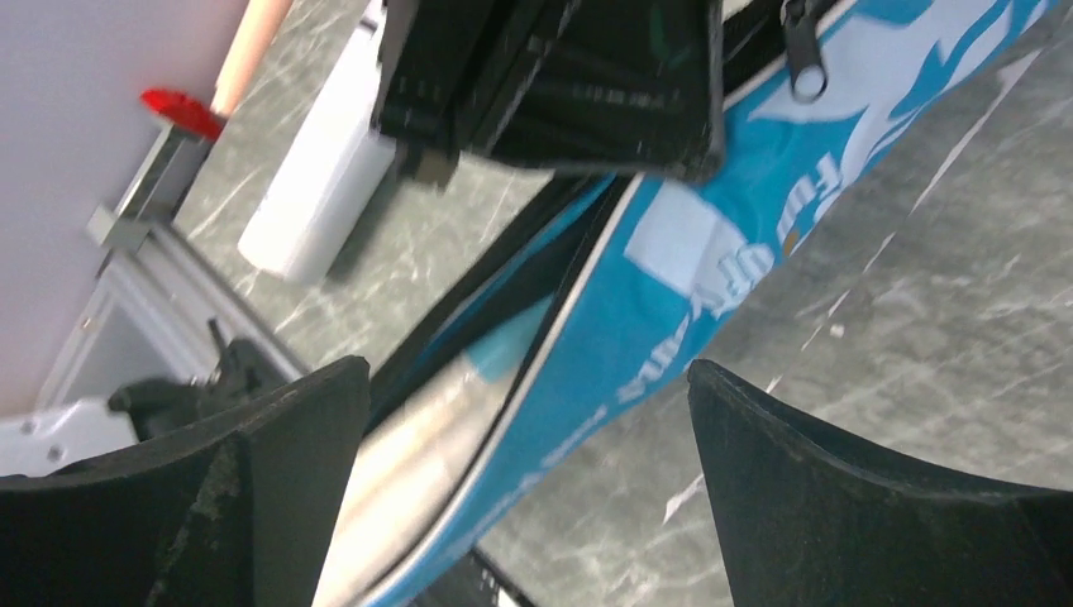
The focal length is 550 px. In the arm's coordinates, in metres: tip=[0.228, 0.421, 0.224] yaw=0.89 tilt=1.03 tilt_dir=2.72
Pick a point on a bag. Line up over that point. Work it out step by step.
Bag: at (632, 294)
Going straight down, the gripper lands at: (561, 368)
Error right in the image ~ 0.021 m
Error up in the image ~ 0.023 m
Image right, in the arm's axes = (cos(yaw), sin(yaw)) = (cos(0.89), sin(0.89)) = (0.629, 0.777)
Image up, in the arm's axes = (-sin(yaw), cos(yaw)) = (-0.777, 0.629)
Move = error right * image right + error up * image up = 0.021 * (0.629, 0.777) + 0.023 * (-0.777, 0.629) = (-0.005, 0.031) m
Target = tip + move = (0.228, 0.421) + (-0.005, 0.031) = (0.223, 0.452) m
Length of the move = sqrt((-0.005)**2 + 0.031**2) = 0.031 m
Already lined up (within 0.02 m)? 0.031 >= 0.02, so no
